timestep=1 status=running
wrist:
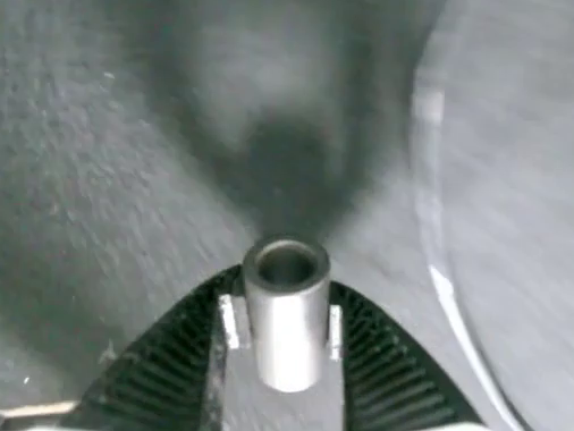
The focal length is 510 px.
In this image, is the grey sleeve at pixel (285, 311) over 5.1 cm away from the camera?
Yep.
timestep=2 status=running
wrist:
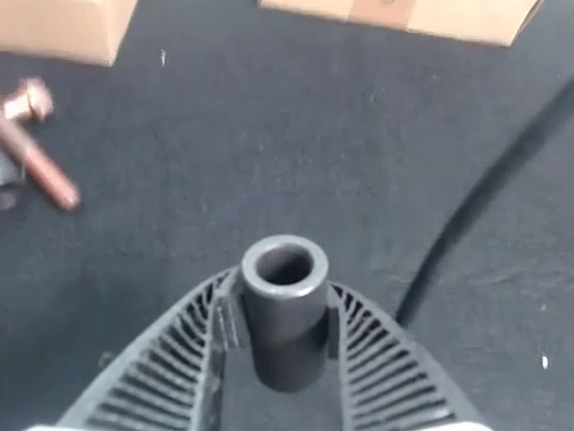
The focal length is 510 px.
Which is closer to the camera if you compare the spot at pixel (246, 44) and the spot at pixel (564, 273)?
The nearer one is the spot at pixel (564, 273).
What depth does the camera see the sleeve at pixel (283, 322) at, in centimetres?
Close to 11.4 cm.
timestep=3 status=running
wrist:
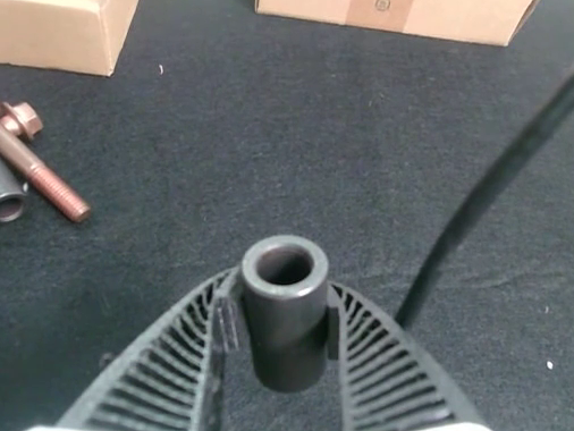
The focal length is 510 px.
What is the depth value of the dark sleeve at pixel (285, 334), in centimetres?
That's 11.8 cm.
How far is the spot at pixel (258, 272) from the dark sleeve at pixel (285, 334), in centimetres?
About 1.5 cm apart.
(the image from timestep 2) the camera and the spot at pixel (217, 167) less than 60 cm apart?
Yep.
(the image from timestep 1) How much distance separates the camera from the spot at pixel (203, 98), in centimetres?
Its depth is about 12.3 cm.
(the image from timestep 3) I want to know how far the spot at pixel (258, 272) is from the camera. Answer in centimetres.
About 12.0 cm.
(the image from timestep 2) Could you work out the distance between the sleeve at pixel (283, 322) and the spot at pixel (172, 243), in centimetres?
Best guess: 11.8 cm.
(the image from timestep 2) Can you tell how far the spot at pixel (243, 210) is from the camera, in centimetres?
About 23.8 cm from the camera.
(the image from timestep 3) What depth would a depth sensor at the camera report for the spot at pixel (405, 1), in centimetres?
I'd say 33.2 cm.
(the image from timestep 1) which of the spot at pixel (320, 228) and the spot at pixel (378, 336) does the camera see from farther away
Looks like the spot at pixel (320, 228).
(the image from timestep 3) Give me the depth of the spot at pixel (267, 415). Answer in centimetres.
It's 18.7 cm away.
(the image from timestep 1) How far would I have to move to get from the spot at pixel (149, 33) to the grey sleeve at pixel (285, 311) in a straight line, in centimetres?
It comes to 6.9 cm.
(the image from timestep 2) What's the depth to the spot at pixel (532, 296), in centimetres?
I'd say 23.6 cm.
